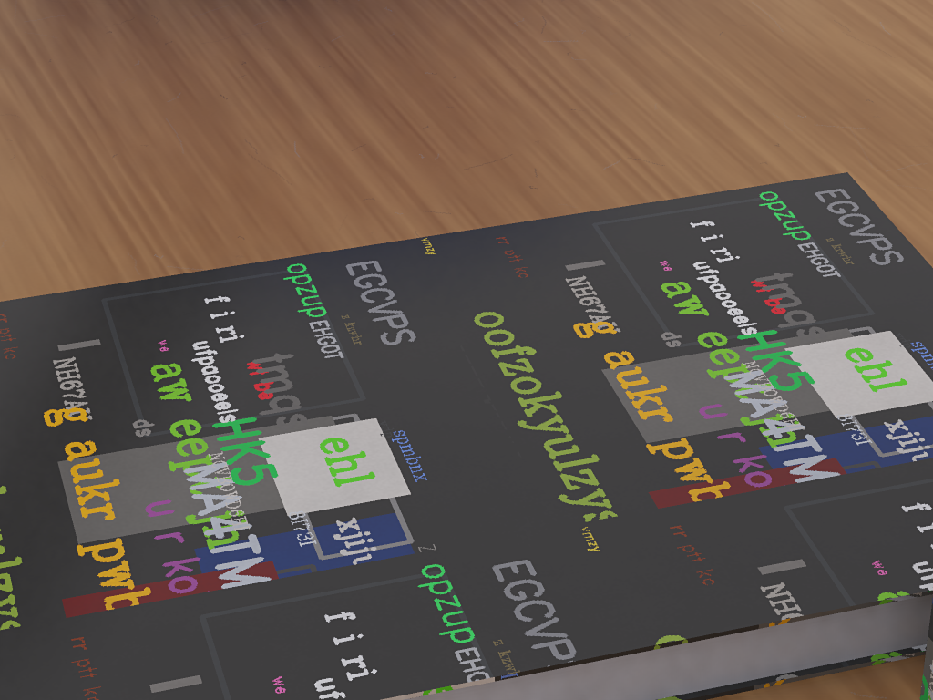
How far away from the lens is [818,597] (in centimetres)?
41.7

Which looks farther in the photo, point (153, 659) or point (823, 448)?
point (823, 448)

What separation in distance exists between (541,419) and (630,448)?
2.0cm

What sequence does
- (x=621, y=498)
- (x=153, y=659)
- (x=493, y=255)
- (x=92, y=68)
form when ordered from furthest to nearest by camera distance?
(x=92, y=68) → (x=493, y=255) → (x=621, y=498) → (x=153, y=659)

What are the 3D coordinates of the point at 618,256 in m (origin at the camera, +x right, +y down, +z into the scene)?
(0.033, -0.020, 0.516)

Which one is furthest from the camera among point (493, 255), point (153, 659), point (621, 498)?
point (493, 255)

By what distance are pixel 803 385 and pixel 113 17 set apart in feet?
0.872

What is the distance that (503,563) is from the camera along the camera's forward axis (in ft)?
1.396

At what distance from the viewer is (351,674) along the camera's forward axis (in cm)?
40.0

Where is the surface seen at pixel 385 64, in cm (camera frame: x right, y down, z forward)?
(-2.2, -7.6, 63.0)

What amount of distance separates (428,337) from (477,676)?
10.7 cm

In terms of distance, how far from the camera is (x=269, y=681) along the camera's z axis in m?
0.399

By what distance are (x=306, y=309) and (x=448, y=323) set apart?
3.1 cm

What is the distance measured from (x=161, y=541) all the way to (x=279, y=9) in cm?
26.3

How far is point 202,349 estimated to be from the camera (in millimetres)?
486

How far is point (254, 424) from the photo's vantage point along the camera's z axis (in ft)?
1.519

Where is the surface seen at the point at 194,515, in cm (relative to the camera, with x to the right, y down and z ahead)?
(-5.0, 3.1, 43.8)

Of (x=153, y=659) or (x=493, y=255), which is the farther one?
(x=493, y=255)

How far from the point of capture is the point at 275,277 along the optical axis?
0.510m

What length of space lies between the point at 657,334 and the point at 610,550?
0.241ft

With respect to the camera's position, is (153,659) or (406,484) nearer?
(153,659)

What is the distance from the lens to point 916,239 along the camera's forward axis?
0.551 m

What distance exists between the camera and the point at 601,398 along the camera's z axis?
0.470m
